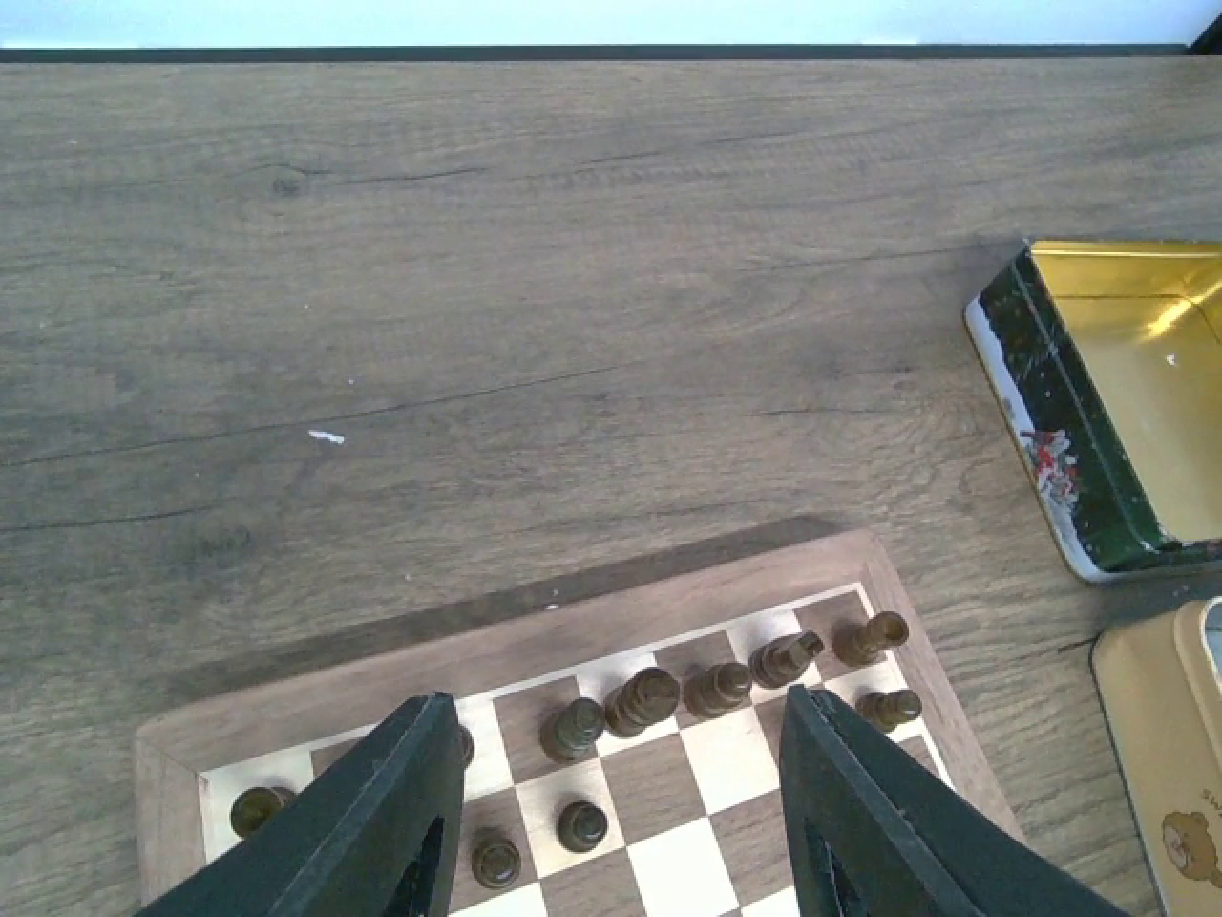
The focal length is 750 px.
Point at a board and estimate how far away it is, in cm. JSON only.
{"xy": [684, 791], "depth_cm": 26.1}
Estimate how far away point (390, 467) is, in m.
0.320
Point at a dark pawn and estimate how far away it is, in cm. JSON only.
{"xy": [642, 702], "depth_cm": 22.4}
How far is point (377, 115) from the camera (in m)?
0.408
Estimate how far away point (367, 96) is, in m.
0.413
